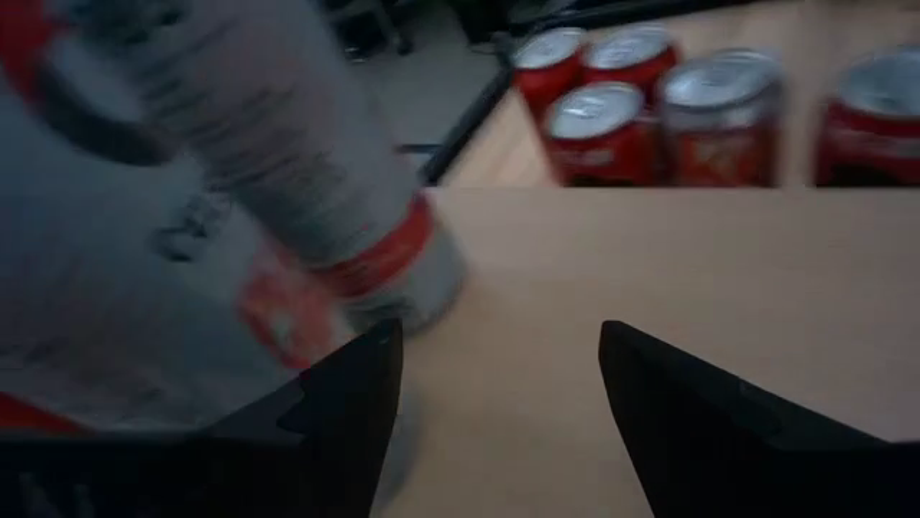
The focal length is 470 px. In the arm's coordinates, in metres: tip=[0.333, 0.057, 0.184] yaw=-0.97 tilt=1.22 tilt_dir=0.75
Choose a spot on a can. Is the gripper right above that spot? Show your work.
Can: at (720, 88)
Spot straight below the gripper: (554, 431)
Offset right in the picture ≈ 0.114 m
Offset up in the picture ≈ 0.172 m
Picture right, in the arm's axes = (cos(yaw), sin(yaw)) = (cos(-0.97), sin(-0.97)) = (0.565, -0.825)
Picture up, in the arm's axes = (-sin(yaw), cos(yaw)) = (0.825, 0.565)
Move = offset right × picture right + offset up × picture up = 0.114 × (0.565, -0.825) + 0.172 × (0.825, 0.565) = (0.206, 0.003) m
Goal = tip + move = (0.333, 0.057) + (0.206, 0.003) = (0.539, 0.060) m
Length of the move = √(0.206² + 0.003²) = 0.206 m
Lined up (within 0.02 m)? 0.206 ≥ 0.02, so no
